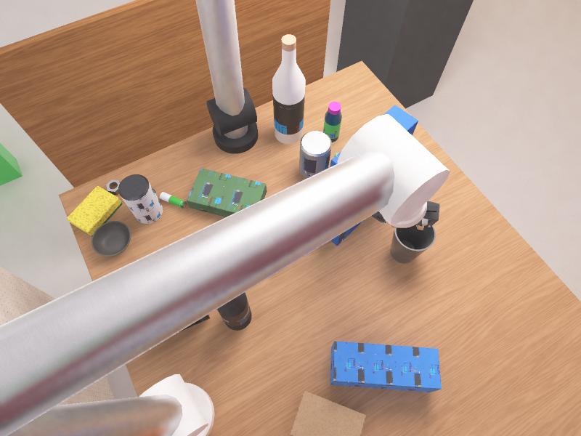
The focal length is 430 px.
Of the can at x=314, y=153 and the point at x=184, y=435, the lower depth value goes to the point at x=184, y=435.
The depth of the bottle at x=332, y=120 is 104.7 cm.
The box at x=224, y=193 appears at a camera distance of 100.6 cm.
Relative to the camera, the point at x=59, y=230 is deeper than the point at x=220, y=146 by 70.4 cm.
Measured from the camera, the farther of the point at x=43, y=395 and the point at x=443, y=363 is the point at x=443, y=363.
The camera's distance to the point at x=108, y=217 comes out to 101.2 cm.
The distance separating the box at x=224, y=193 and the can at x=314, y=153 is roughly 23.3 cm.
